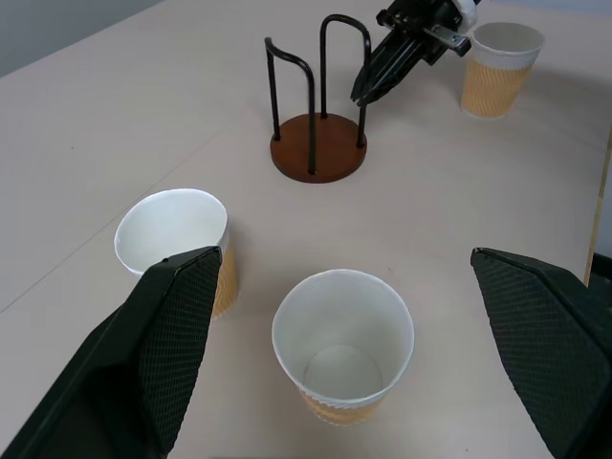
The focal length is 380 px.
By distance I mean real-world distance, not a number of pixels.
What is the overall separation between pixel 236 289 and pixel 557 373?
10.21 inches

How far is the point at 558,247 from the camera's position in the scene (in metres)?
0.316

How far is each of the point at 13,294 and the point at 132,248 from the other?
0.161 meters

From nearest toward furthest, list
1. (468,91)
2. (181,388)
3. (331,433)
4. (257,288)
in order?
(181,388)
(331,433)
(257,288)
(468,91)

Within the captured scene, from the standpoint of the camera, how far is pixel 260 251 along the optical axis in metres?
0.336

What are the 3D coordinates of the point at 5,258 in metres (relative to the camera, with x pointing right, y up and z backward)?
(-0.283, -0.025, -0.351)

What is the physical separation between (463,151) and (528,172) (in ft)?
0.217

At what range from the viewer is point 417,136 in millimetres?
419

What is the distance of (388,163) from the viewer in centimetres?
39.5

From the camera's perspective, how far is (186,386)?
0.261ft

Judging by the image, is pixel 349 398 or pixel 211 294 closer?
pixel 211 294

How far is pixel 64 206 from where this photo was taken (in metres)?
0.389

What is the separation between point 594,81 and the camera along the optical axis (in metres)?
0.461

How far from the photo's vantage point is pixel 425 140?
16.31 inches

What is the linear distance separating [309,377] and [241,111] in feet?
1.118

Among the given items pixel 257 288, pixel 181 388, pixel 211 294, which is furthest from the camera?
pixel 257 288

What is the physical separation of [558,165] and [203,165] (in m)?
0.371

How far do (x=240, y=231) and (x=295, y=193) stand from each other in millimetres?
68

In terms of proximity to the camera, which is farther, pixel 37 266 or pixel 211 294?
pixel 37 266

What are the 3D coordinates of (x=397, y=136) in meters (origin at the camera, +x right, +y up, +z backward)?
(0.102, 0.107, -0.421)

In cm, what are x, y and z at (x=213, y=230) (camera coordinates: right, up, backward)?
(-6.6, 0.1, -27.2)

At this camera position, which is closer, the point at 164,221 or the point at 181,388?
the point at 181,388

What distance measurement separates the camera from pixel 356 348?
26.3cm
